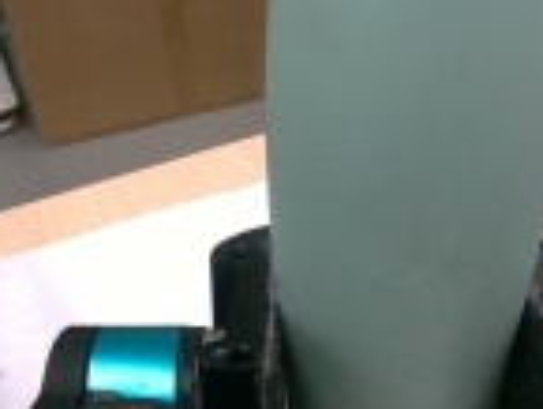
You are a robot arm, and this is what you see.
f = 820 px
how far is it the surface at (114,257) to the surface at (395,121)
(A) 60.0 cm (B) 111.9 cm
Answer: (A)
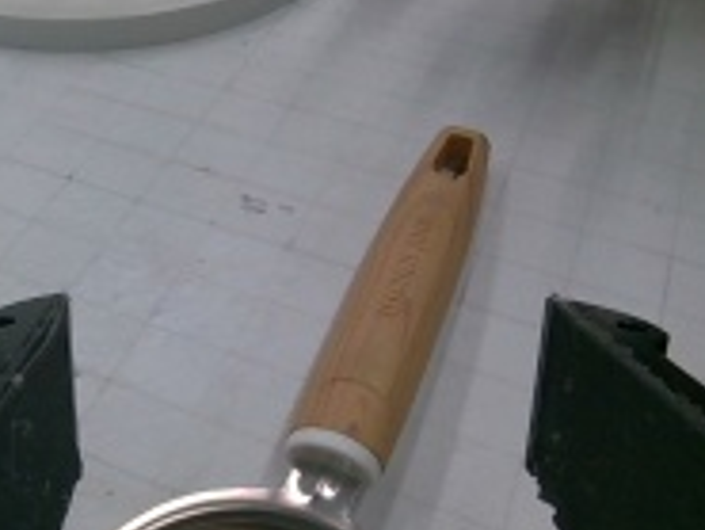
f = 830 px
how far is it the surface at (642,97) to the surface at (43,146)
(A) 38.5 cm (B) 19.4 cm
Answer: (B)
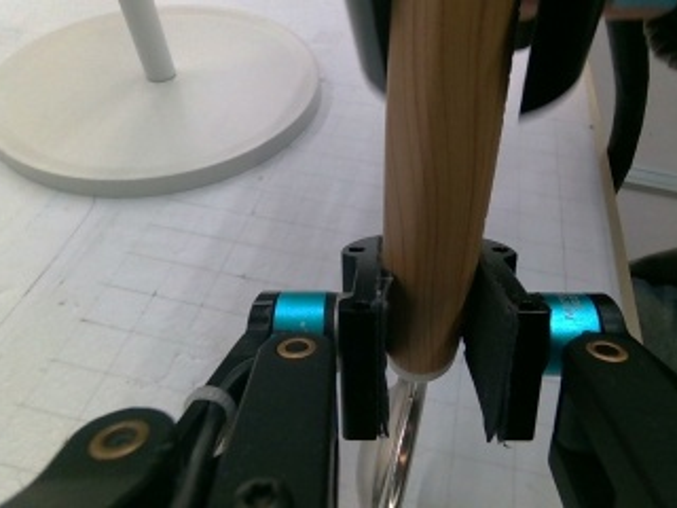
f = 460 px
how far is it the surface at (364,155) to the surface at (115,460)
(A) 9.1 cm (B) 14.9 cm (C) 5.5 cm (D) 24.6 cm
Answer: (D)
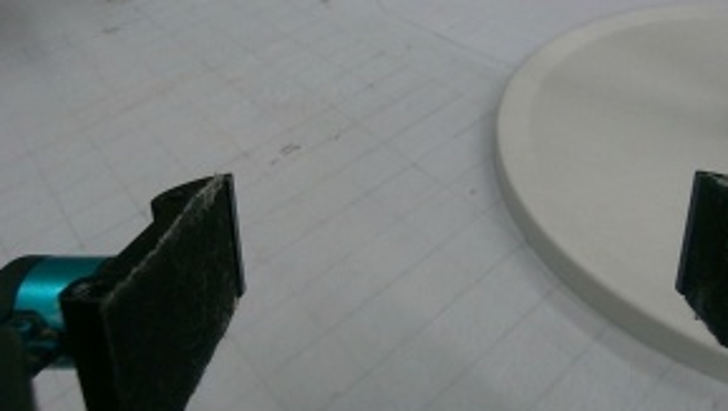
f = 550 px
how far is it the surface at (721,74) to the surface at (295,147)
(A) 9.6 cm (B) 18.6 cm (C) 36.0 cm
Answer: (B)
